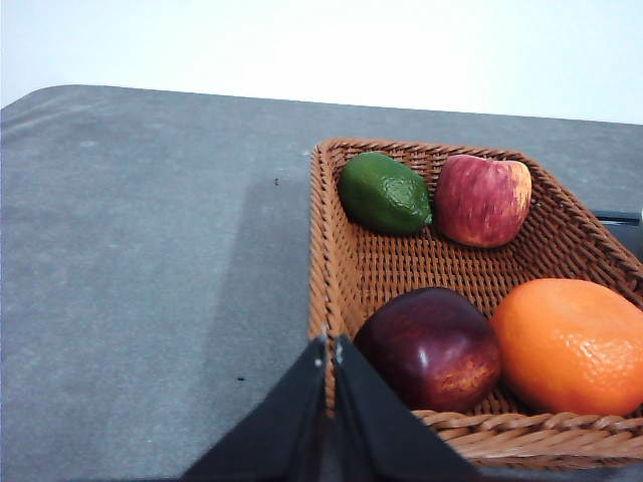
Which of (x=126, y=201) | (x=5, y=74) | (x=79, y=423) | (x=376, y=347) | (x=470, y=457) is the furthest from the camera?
(x=5, y=74)

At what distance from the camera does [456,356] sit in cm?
19.6

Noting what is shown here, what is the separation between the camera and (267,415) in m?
0.09

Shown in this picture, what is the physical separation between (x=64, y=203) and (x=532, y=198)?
394mm

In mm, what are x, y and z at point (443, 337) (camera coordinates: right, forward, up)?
(47, 198, -42)

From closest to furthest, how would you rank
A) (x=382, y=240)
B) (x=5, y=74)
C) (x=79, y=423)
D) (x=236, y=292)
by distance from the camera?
(x=79, y=423) < (x=236, y=292) < (x=382, y=240) < (x=5, y=74)

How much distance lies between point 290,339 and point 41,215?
246mm

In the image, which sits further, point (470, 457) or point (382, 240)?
point (382, 240)

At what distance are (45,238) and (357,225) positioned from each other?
0.24 meters

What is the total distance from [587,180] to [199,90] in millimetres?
544

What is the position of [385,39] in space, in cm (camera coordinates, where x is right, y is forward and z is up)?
(7.3, 66.2, 29.0)

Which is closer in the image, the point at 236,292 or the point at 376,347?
the point at 376,347

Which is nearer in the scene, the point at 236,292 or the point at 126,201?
the point at 236,292

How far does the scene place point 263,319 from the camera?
11.74 inches

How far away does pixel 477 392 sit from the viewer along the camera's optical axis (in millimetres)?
200

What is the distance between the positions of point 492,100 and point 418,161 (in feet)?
1.29

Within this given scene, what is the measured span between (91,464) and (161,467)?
31 millimetres

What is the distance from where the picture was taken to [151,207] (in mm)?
403

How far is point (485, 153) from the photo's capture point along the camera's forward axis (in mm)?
404

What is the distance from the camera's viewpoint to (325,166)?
0.35 meters

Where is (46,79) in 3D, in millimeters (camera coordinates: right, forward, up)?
(-422, 672, 236)

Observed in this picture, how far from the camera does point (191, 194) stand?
0.43 meters

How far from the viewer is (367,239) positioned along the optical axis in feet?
1.20
